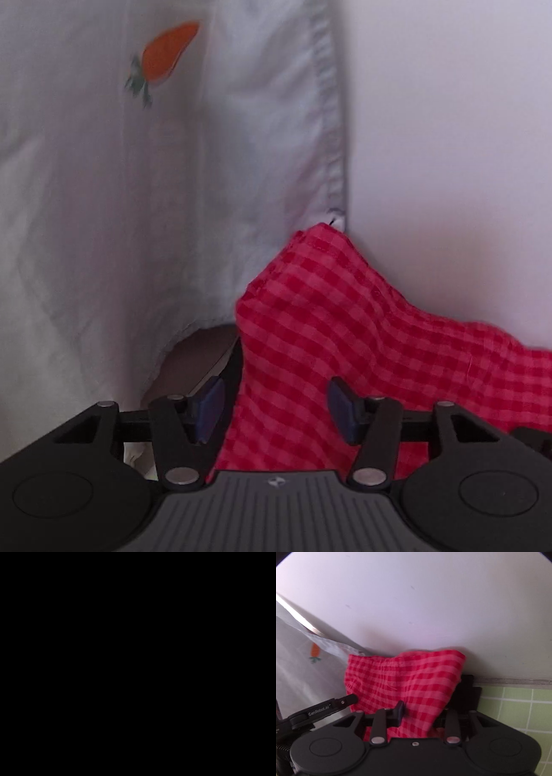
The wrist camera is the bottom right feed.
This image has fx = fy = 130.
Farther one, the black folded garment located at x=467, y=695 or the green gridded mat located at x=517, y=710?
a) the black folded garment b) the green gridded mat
a
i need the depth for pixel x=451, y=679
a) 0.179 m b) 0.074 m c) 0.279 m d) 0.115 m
d
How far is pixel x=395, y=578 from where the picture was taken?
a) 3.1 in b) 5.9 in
a
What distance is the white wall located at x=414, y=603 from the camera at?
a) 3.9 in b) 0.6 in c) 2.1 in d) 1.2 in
a
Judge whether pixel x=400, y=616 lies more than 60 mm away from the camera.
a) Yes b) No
a
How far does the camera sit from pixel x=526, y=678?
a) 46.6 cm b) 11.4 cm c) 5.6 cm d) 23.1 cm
b
